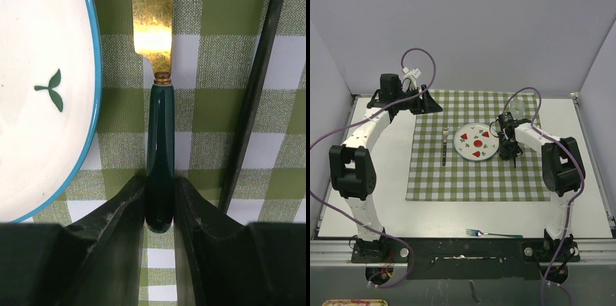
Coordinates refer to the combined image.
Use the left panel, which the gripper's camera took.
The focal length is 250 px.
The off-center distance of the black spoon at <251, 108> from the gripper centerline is 1.7 inches to the right.
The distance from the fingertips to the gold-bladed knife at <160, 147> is 1.5 inches.
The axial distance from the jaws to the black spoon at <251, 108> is 0.4 inches.
